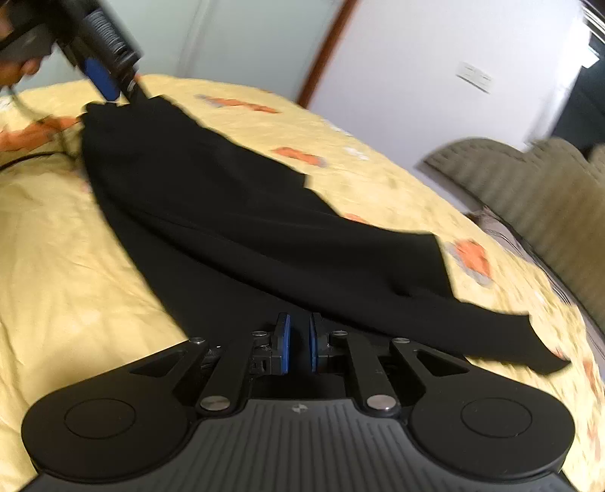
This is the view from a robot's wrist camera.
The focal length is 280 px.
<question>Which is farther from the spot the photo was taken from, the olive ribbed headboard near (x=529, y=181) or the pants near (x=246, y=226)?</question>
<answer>The olive ribbed headboard.</answer>
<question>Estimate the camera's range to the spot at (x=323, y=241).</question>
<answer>20.2 centimetres.</answer>
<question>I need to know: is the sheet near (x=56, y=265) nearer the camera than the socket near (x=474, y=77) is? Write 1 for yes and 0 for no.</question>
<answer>1</answer>
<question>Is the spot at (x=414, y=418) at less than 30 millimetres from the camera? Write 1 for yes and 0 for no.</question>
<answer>0</answer>
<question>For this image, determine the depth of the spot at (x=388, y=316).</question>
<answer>17.2 centimetres.</answer>
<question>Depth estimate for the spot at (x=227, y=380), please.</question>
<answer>6.4 centimetres.</answer>
